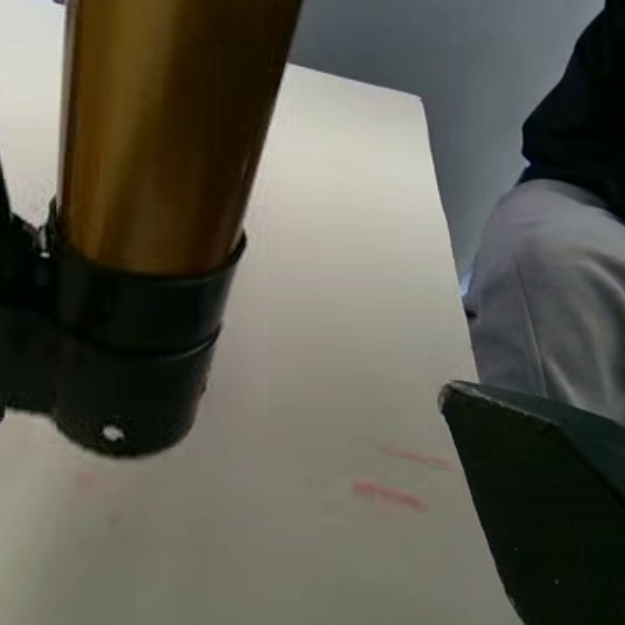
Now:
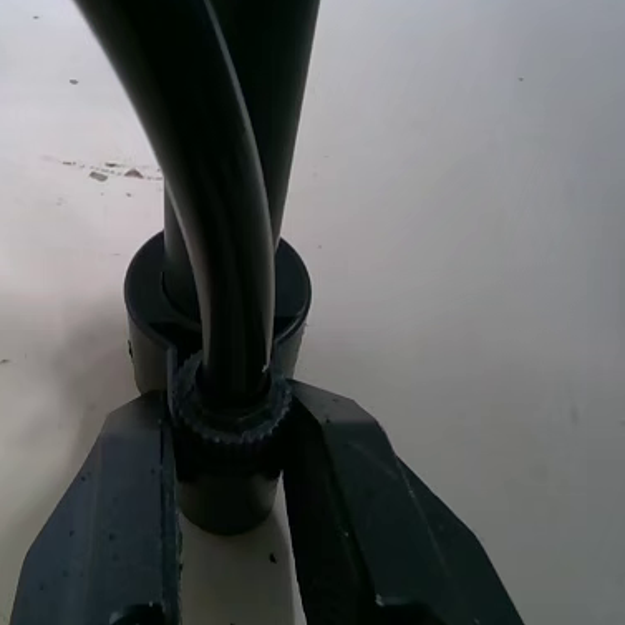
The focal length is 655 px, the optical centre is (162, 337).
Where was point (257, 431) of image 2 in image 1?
moved
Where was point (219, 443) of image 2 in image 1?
moved
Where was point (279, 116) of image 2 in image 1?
on the gripper
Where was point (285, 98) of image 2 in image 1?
on the gripper
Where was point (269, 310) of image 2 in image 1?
on the gripper
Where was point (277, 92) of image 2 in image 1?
on the gripper
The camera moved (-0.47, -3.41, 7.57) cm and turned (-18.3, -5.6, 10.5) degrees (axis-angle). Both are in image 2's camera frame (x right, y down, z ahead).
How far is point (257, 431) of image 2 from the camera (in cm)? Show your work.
In image 1: it moved, so can't triangulate
Depth ~ 7.9 cm
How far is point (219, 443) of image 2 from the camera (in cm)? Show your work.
In image 1: it moved, so can't triangulate
Depth ~ 7.9 cm
